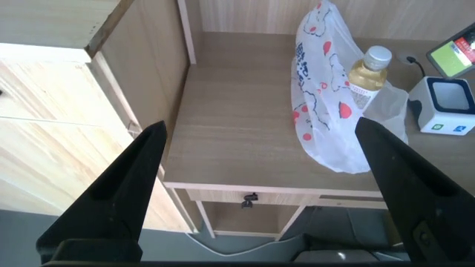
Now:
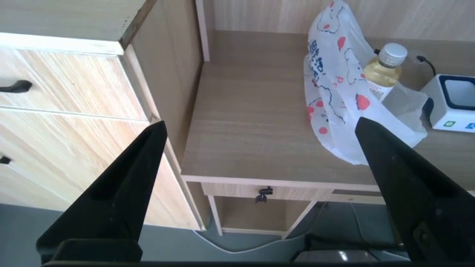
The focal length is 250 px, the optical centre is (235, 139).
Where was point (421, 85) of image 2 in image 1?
[411, 87]
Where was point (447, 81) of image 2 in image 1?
[434, 84]
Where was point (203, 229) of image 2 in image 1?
[196, 232]
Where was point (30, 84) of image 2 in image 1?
[1, 92]
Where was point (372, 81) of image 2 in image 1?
[358, 86]
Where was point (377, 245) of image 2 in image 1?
[371, 246]
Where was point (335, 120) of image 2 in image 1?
[319, 126]
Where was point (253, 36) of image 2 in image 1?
[241, 38]
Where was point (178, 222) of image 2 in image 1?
[169, 226]
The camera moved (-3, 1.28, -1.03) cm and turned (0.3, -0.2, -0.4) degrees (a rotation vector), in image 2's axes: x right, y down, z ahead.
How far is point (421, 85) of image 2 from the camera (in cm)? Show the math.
Match in image 1: (411, 87)
Lens distortion: small
Corrected for the turn = (411, 87) rotated by (-0.3, 0.2, 0.4) degrees = (412, 89)
Disparity in x = 412 - 421 = -9 px, too small to triangulate
Depth ≈ 62.3 cm
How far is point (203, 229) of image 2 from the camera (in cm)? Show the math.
Match in image 1: (196, 232)
Lens distortion: small
Corrected for the turn = (196, 232) rotated by (-0.3, 0.2, 0.4) degrees = (196, 233)
Disparity in x = 196 - 203 = -7 px, too small to triangulate
Depth ≈ 106.6 cm
